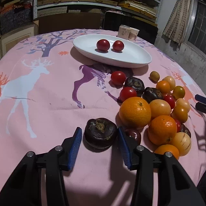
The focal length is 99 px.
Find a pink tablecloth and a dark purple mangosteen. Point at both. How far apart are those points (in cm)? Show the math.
Pink tablecloth: at (44, 99), depth ≈ 14.7 cm
Dark purple mangosteen: at (100, 134), depth ≈ 10.7 cm
Difference across the image ≈ 10.2 cm
Depth difference = 14.7 - 10.7 = 4.0 cm
Straight-line distance = sqrt(difference across the image^2 + depth difference^2) = sqrt(10.2^2 + 4.0^2) = 11.0 cm
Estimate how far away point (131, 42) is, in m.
0.34
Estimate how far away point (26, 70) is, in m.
0.18
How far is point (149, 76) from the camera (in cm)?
24.5
